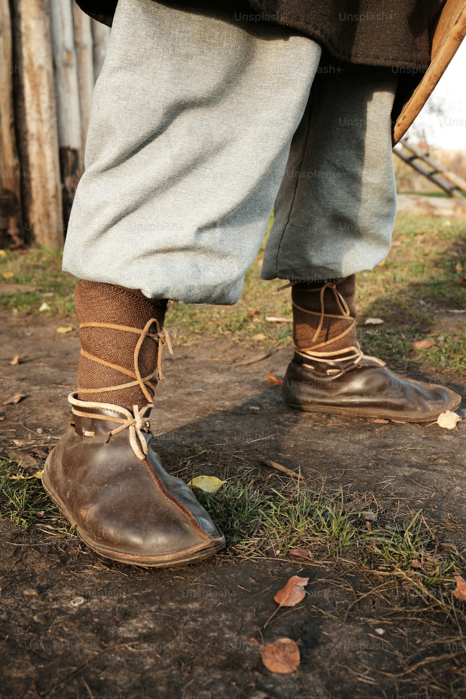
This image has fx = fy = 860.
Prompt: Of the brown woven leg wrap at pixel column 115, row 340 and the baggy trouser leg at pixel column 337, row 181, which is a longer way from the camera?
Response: the baggy trouser leg

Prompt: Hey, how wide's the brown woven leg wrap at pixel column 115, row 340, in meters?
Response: Approximately 0.093 meters.

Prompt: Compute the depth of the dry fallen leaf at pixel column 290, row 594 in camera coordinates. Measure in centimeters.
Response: 94.6 centimeters, roughly.

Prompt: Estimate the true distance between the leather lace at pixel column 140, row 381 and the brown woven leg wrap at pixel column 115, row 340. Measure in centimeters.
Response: Around 5.9 centimeters, point to point.

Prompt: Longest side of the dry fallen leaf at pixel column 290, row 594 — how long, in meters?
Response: 0.071 meters, roughly.

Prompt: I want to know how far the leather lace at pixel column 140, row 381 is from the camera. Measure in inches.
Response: Maybe 42.3 inches.

